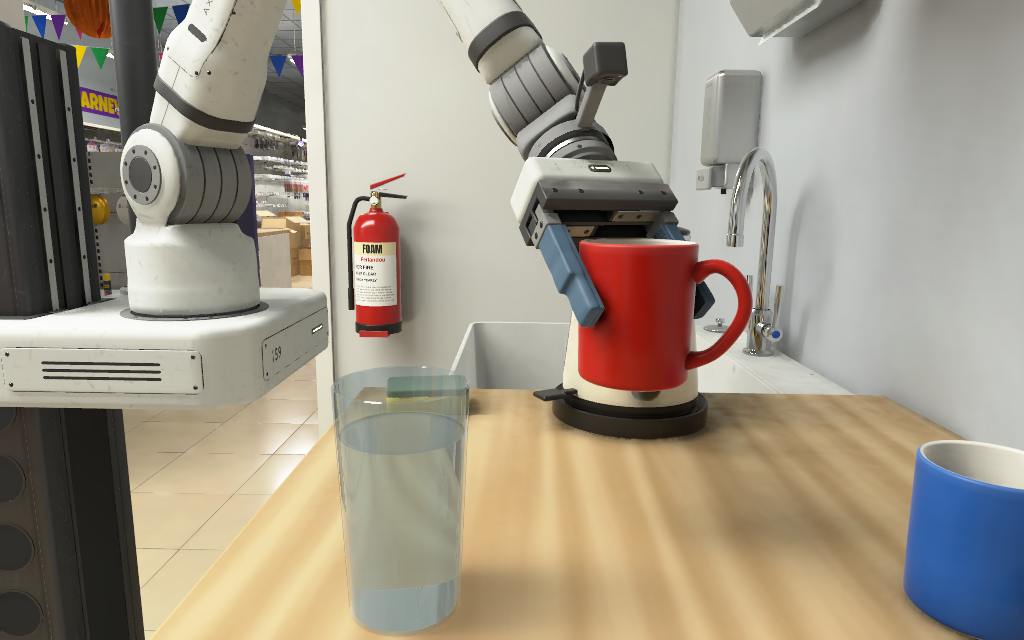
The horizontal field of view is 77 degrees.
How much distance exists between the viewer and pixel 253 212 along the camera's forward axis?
4.734m

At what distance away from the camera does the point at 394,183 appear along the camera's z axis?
2131mm

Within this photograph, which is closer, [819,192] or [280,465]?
[819,192]

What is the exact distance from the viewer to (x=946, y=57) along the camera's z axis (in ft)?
2.450

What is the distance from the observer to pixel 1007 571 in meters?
0.356

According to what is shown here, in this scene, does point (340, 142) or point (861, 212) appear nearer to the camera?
point (861, 212)

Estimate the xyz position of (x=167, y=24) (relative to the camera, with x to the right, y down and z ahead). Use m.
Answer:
(-5.585, -4.790, 10.429)

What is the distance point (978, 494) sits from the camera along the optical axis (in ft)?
1.172

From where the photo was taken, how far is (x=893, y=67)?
0.853 metres

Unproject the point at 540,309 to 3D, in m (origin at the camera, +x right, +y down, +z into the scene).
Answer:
(0.097, -0.036, 2.200)

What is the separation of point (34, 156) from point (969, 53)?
1.053 meters

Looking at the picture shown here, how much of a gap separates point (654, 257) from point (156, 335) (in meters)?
0.538

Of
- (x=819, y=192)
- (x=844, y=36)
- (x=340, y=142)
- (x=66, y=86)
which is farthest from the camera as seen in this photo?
(x=340, y=142)

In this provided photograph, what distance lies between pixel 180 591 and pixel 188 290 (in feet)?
5.035

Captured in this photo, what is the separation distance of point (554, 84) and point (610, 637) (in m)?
0.400

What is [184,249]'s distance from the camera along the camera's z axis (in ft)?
2.374

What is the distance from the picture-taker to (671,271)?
15.86 inches

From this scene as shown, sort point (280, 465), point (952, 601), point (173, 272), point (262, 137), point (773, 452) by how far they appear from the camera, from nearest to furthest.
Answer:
point (952, 601), point (773, 452), point (173, 272), point (280, 465), point (262, 137)

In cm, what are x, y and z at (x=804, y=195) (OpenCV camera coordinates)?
(50.7, -21.6, 111.4)

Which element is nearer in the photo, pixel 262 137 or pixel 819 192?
pixel 819 192

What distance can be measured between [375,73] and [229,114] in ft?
4.852

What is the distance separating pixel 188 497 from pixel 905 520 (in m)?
2.546

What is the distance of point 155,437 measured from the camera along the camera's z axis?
3075mm
